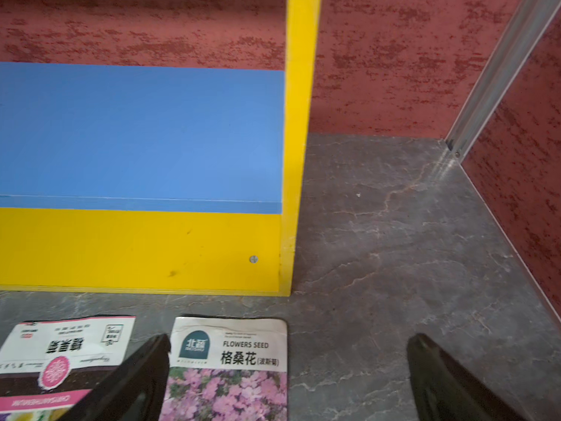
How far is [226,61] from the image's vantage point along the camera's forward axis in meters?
0.417

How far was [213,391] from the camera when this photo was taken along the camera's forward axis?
0.218 metres

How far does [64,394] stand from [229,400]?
0.142 m

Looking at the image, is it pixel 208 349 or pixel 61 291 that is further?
pixel 61 291

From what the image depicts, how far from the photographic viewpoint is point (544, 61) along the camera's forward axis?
0.337 meters

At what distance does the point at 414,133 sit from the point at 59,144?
543 mm

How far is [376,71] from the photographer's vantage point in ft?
1.371

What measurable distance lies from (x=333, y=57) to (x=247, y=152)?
305 millimetres

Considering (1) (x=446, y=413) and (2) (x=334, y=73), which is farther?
(2) (x=334, y=73)

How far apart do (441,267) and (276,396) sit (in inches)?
9.10

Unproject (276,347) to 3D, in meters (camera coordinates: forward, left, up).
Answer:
(0.238, 0.004, -0.120)

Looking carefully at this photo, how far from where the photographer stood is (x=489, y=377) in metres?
0.230

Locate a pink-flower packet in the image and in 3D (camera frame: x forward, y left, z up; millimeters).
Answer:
(227, 376), at (224, 47, -136)

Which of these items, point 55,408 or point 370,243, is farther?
point 370,243

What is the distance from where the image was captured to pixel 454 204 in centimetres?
36.5

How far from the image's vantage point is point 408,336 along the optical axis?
252mm

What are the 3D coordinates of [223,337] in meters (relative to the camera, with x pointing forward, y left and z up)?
(0.243, 0.054, -0.113)

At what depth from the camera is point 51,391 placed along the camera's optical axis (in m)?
0.221
